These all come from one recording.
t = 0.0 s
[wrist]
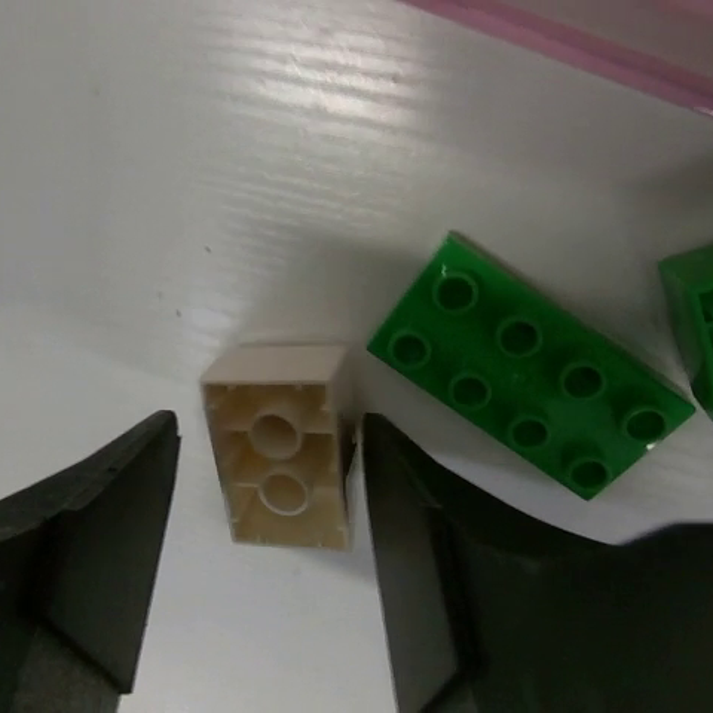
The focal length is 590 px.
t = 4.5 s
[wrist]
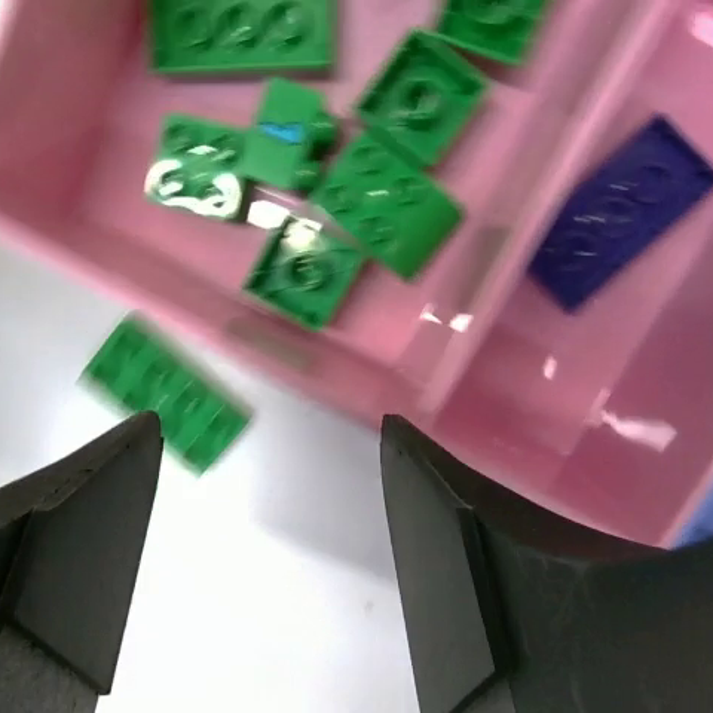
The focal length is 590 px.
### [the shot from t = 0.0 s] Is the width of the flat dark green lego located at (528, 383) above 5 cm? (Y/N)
N.

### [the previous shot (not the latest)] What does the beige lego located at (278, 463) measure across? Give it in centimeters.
Just about 3.0 cm.

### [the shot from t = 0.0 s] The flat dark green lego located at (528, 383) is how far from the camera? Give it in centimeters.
12.5 cm or so.

